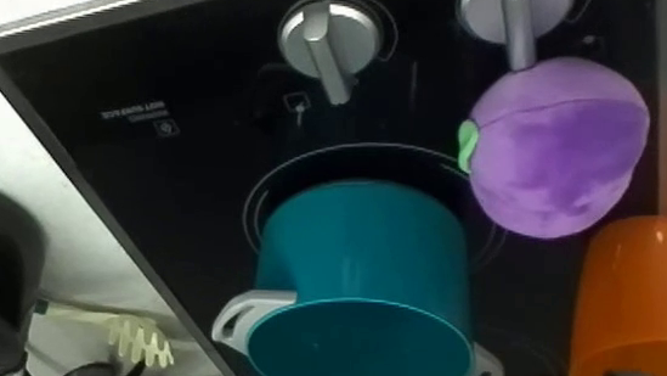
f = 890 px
<question>Tell which is farther away: the purple plush fruit at x=558, y=149 or the blue pot at x=362, y=246.</question>
<answer>the blue pot</answer>
<question>the surface at x=180, y=206 further from lens than the surface at x=67, y=35</question>
<answer>yes</answer>
<question>What depth does the camera see the orange cup at x=660, y=313 at?</question>
<answer>43.8 centimetres</answer>
<question>Is the surface at x=186, y=45 more in the foreground than the surface at x=51, y=372?</question>
<answer>yes</answer>
<question>In this picture, how far from the camera is the surface at x=334, y=18?</question>
<answer>38.4 centimetres</answer>
